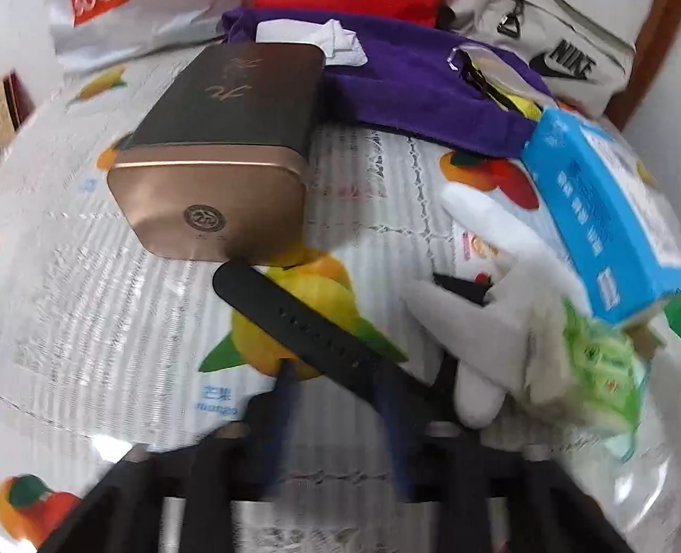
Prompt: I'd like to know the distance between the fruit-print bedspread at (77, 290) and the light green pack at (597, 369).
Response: 24.7 cm.

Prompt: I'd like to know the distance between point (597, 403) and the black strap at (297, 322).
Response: 12.8 cm.

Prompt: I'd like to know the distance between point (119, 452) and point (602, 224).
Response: 27.5 cm.

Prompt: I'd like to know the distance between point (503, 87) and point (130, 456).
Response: 33.4 cm.

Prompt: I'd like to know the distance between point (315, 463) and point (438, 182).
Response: 17.1 cm.

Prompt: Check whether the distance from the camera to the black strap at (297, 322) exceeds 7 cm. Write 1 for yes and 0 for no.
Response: 1

